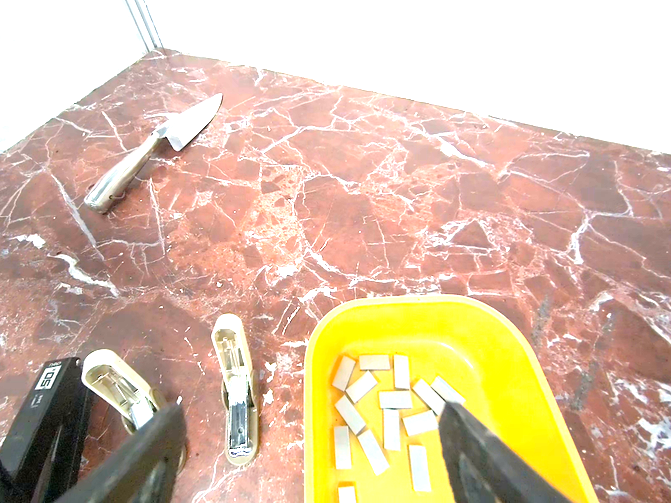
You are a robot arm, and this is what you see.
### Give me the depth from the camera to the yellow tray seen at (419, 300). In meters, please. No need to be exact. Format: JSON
{"estimate_m": 0.24}

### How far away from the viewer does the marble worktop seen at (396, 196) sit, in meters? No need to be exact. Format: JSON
{"estimate_m": 0.39}

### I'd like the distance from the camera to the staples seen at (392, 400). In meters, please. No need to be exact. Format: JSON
{"estimate_m": 0.25}

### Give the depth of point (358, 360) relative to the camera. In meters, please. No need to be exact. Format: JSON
{"estimate_m": 0.27}

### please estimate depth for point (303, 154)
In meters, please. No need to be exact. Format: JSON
{"estimate_m": 0.43}

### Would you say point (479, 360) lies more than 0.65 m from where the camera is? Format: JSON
{"estimate": false}

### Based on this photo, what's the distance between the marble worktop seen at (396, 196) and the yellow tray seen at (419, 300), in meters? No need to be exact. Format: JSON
{"estimate_m": 0.18}

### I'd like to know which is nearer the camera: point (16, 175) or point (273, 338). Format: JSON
{"estimate": "point (273, 338)"}

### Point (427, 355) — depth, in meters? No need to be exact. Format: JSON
{"estimate_m": 0.27}

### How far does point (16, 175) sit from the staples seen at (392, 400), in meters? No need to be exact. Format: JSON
{"estimate_m": 0.61}

